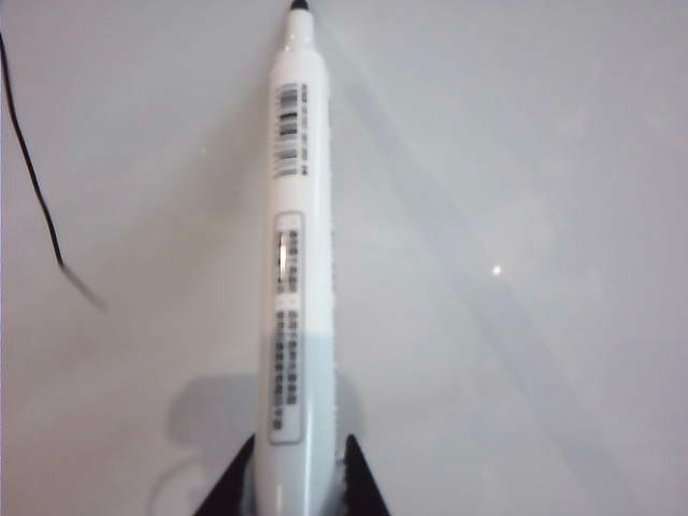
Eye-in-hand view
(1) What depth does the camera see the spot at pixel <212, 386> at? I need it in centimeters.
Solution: 21.1 cm, roughly.
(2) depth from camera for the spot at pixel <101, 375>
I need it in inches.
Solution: About 8.9 in.
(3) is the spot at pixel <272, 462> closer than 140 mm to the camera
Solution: Yep.
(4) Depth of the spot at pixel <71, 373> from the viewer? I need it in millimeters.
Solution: Close to 229 mm.
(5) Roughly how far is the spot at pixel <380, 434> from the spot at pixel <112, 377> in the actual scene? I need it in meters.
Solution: 0.124 m
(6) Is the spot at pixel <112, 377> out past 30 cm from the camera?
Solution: Nope.
